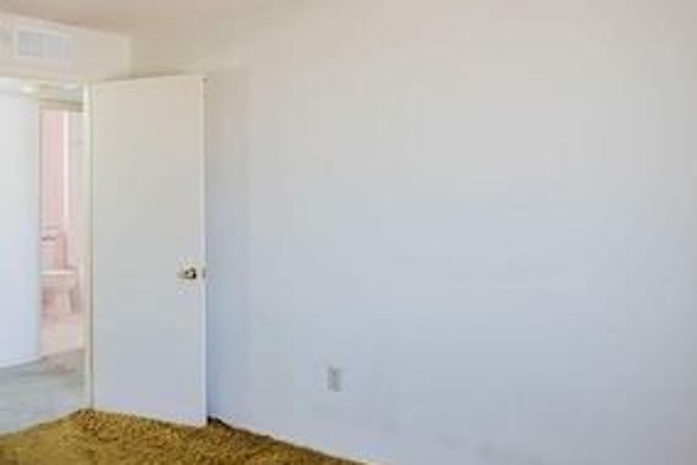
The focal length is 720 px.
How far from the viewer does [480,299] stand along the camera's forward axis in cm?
332

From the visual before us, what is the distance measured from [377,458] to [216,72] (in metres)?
2.21

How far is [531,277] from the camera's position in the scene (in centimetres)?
320

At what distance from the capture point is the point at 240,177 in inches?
157

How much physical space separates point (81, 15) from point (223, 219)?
1.40m

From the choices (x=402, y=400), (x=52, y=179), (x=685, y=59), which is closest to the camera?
(x=685, y=59)

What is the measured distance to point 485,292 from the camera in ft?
10.9

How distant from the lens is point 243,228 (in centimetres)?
399

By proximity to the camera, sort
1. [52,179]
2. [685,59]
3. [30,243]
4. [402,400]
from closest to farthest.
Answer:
[685,59], [402,400], [30,243], [52,179]

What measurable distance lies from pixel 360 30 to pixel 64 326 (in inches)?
177

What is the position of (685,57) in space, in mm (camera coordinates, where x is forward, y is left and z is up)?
(2838, -1189, 649)

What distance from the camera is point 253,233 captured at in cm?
396

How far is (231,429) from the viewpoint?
13.3ft

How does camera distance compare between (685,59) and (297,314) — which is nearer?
(685,59)

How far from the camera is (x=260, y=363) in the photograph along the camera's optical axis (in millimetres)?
3997

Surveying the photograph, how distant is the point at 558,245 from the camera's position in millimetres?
3135

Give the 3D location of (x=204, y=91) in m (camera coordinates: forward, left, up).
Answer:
(4.01, 0.84, 0.81)

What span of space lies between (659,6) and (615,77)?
29 cm

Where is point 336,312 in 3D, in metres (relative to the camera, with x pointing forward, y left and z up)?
(3.72, 0.09, -0.39)

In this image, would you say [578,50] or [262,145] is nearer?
[578,50]

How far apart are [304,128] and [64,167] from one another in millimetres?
5019

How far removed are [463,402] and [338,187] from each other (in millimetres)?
1138
